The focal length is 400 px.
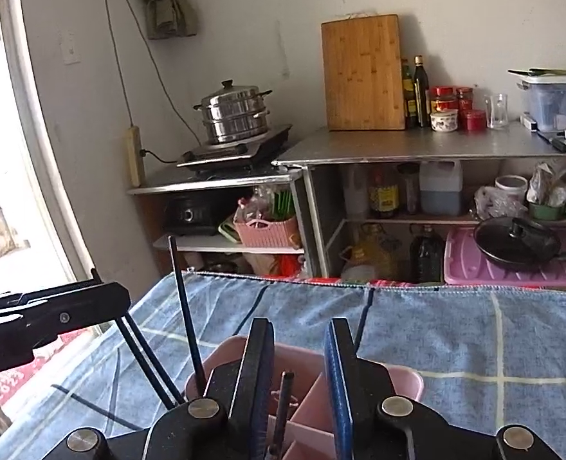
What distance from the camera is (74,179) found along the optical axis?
4.166ft

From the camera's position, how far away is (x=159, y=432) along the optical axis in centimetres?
6.8

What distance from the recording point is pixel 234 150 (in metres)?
1.315

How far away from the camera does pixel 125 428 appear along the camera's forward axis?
1.241ft

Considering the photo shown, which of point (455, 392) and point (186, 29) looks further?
point (186, 29)

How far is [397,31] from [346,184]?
615 millimetres

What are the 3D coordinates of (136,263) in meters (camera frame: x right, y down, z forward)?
(-0.602, 0.136, 1.543)

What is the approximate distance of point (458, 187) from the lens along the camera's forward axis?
1328 mm

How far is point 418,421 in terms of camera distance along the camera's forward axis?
6.9 cm

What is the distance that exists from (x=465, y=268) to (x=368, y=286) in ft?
2.638

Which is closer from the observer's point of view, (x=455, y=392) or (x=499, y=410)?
(x=499, y=410)

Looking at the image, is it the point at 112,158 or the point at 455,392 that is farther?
the point at 112,158

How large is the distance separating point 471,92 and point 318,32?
0.637m

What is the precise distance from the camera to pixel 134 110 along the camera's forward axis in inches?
58.20

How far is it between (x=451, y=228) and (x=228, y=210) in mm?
858

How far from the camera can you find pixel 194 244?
1.538m

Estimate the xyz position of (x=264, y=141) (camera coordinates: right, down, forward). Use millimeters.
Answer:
(-63, -300, 1329)

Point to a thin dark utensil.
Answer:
(283, 419)
